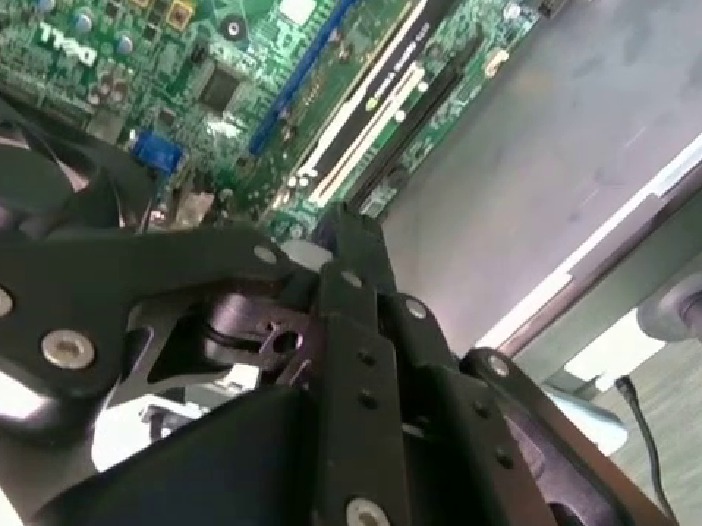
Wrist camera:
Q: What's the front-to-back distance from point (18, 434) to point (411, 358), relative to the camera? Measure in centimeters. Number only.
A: 4.5
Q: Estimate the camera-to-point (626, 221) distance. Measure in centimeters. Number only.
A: 17.1
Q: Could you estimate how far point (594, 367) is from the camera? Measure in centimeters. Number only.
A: 46.6
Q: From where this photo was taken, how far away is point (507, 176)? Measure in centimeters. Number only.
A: 26.1
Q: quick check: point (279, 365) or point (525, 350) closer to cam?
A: point (279, 365)
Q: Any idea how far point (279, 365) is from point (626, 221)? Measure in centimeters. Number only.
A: 11.2
